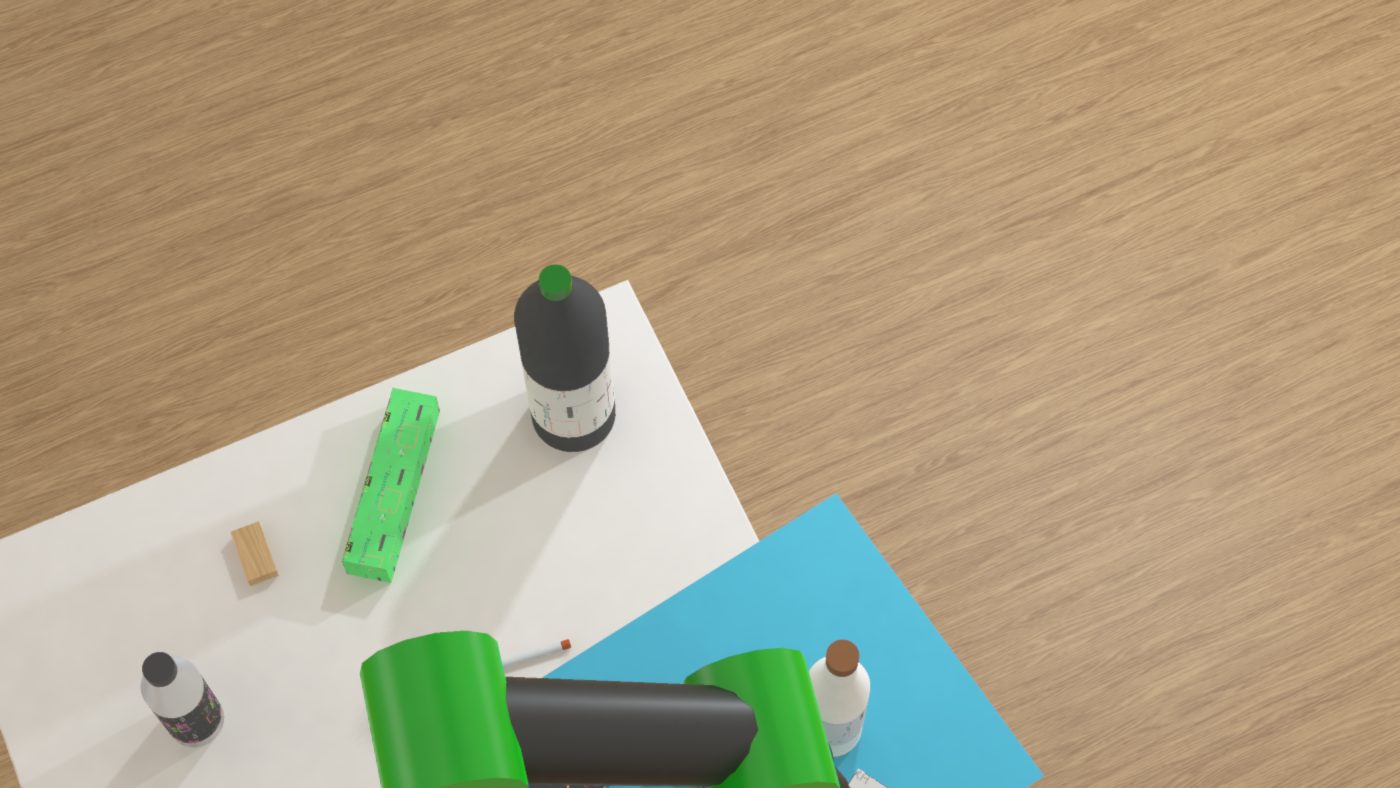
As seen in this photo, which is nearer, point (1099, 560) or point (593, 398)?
point (593, 398)

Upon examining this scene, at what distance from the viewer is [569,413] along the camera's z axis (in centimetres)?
234.9

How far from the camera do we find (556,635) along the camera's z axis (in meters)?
2.361

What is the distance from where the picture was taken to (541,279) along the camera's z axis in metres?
2.175

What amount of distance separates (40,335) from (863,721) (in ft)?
4.883

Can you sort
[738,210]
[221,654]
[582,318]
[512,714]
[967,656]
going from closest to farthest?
1. [512,714]
2. [582,318]
3. [221,654]
4. [967,656]
5. [738,210]

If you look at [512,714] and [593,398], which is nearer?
[512,714]

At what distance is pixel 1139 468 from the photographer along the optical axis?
3146mm

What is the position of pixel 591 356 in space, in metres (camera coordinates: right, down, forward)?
(-0.103, -0.036, 2.253)

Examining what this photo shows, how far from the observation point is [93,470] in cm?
315.4

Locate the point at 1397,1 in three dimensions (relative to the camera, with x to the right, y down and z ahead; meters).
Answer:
(1.015, -0.571, 3.440)

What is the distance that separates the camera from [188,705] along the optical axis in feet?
7.254

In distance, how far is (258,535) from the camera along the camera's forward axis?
239.0 centimetres

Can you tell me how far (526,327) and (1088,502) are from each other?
3.760ft

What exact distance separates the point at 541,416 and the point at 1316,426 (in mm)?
1262

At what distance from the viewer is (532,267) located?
10.737ft

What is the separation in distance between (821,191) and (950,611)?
63.9 centimetres

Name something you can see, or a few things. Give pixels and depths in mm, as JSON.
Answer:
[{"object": "bottle", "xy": [181, 699], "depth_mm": 2201}]
